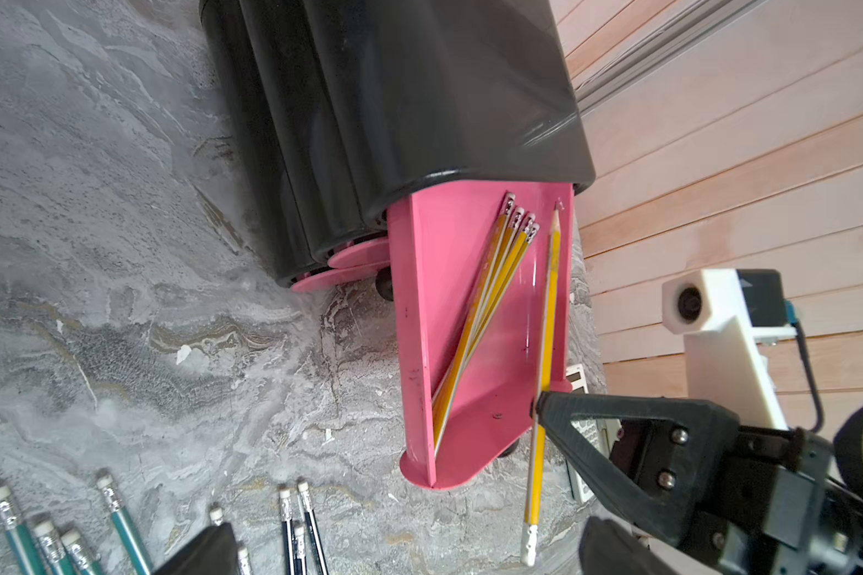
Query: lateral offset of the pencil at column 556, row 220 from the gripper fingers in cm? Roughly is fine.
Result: My estimate is 11 cm to the right.
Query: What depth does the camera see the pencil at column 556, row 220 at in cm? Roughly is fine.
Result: It's about 28 cm away.
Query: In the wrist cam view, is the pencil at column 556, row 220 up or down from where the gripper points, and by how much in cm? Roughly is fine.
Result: Roughly 3 cm up.
